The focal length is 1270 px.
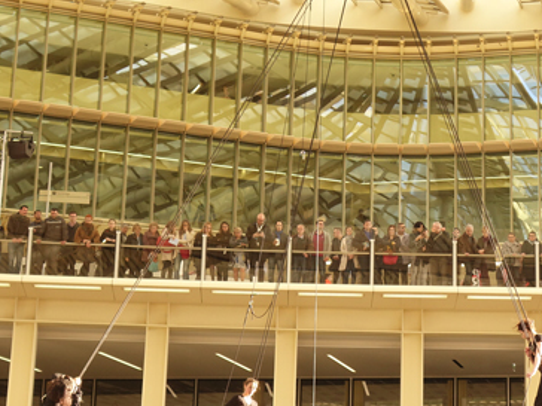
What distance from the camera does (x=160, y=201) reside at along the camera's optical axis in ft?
110

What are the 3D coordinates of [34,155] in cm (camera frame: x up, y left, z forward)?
(122, 599, 3320)

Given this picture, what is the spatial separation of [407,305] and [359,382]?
6.02m

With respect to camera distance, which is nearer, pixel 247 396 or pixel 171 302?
pixel 247 396

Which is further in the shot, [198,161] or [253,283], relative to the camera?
[198,161]

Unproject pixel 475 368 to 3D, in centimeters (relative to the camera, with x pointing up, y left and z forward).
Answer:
(-415, -512, 3166)

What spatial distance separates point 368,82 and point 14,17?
954 centimetres

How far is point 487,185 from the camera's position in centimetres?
3404

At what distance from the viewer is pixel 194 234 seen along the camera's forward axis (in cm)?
2734

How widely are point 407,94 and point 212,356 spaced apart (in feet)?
31.6

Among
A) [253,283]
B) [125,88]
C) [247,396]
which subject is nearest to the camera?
[247,396]

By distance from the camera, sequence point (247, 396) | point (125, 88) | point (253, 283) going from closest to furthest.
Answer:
point (247, 396) → point (253, 283) → point (125, 88)

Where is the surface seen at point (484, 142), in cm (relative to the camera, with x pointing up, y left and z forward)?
(164, -574, 3395)

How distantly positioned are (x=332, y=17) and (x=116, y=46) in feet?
25.7

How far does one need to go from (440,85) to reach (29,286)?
13106mm

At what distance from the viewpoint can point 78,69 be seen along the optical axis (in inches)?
1332

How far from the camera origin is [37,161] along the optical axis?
3316 centimetres

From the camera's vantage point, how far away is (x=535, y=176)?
1327 inches

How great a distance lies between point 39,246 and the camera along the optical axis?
27183 millimetres

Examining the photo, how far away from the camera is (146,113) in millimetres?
33872

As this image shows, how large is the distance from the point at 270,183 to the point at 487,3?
964 cm

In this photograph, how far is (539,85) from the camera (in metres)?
34.1
